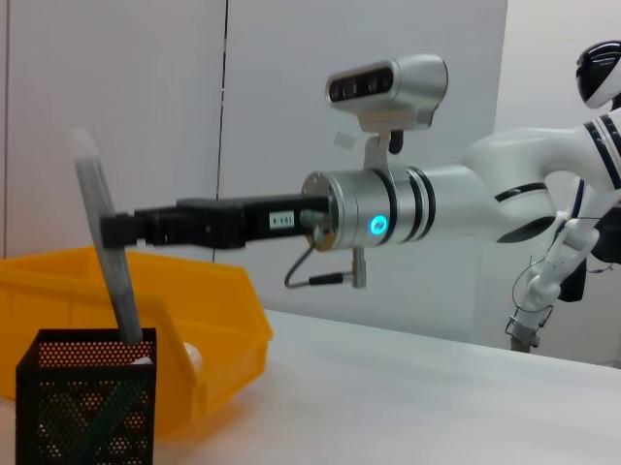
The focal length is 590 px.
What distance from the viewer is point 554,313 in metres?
2.52

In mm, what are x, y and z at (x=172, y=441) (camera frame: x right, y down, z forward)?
(-106, 166, 478)

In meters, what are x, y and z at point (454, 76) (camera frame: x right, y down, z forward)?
(0.210, -0.223, 0.831)

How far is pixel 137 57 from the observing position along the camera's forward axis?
74.3 cm

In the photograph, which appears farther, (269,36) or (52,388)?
(269,36)

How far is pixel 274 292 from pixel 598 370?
461 mm

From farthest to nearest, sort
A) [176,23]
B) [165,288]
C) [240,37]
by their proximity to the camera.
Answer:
[240,37], [176,23], [165,288]

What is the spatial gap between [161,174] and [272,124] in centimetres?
20.4

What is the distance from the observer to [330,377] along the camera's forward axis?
2.104ft

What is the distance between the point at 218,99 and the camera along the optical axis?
0.94 m

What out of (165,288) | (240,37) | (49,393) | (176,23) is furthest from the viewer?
(240,37)

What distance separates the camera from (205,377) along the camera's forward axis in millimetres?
446

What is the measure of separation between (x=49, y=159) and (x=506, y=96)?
7.204 ft

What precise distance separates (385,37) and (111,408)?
0.69 metres

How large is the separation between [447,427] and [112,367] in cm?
33.6

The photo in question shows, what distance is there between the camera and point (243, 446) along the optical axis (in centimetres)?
47.8

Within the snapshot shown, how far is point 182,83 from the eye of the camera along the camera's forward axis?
847 millimetres

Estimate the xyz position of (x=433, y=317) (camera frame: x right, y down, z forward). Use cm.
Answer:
(18.8, 12.0, 86.2)

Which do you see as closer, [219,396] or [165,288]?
[219,396]

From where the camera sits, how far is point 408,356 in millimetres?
727

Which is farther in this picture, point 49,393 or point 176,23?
point 176,23

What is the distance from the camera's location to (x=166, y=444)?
18.58 inches

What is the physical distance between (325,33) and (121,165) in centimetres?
37.1
